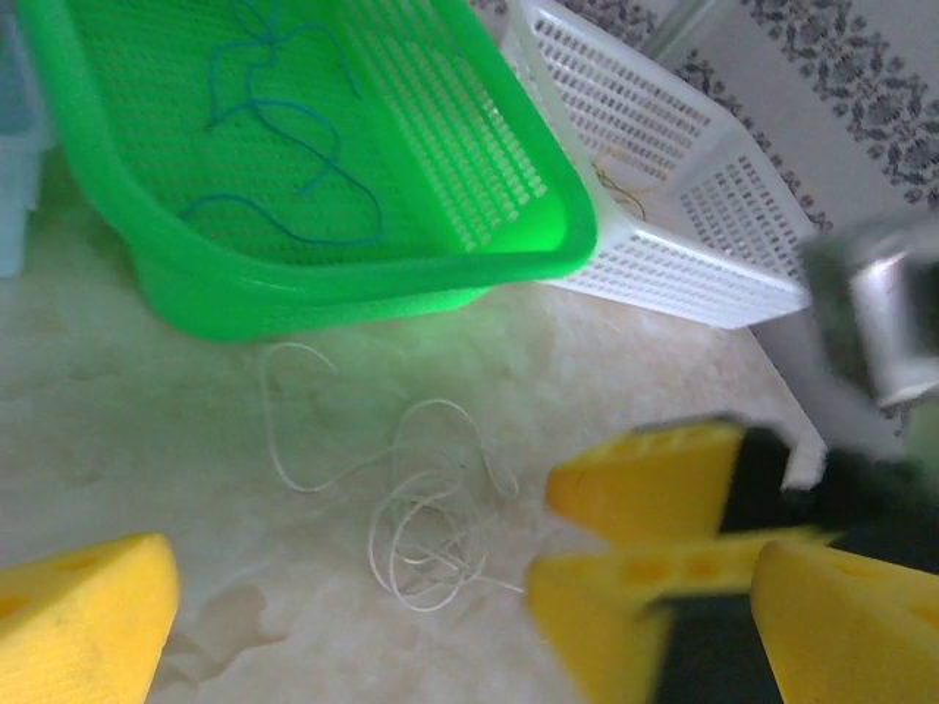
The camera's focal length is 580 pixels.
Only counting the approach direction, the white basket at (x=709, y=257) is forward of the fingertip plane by 30.1 centimeters.
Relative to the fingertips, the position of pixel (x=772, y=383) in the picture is higher.
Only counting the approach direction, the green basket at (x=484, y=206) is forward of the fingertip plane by 31.5 centimeters.
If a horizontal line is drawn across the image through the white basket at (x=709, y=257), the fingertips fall below it.
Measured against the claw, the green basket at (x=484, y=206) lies right.
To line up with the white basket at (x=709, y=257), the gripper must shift right.
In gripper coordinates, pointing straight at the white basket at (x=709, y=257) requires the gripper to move down.
